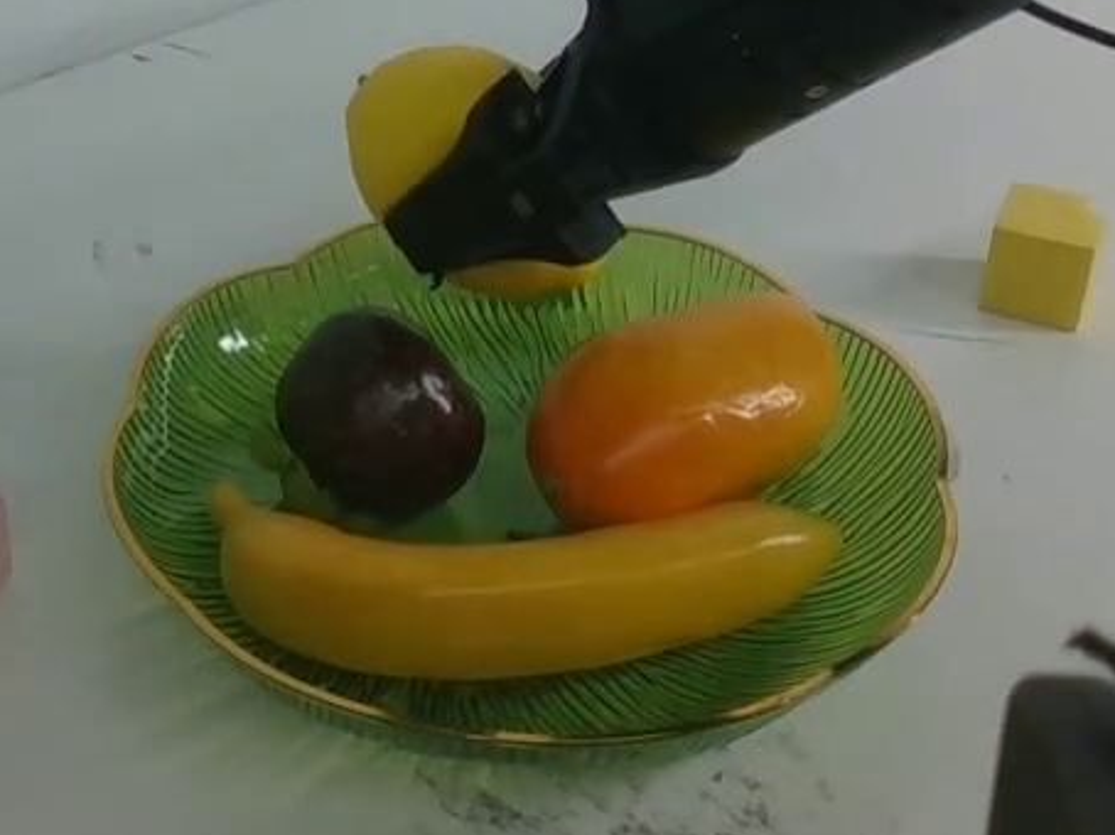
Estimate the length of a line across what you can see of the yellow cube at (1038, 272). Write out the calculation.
True span ≈ 4.7 cm
Endpoints: (1027, 319), (1059, 190)
Apparent span = √((1059 - 1027)² + (319 - 190)²) = 133 px
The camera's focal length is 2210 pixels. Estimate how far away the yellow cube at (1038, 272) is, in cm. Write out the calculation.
Depth = focal length × true span / apparent span = 2210 × 4.7 / 133 = 78.1 cm
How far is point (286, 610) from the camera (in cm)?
59.2
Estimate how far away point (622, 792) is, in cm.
59.8
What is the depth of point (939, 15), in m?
0.557
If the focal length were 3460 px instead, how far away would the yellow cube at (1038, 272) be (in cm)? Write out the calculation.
Depth = focal length × true span / apparent span = 3460 × 4.7 / 133 = 122.3 cm
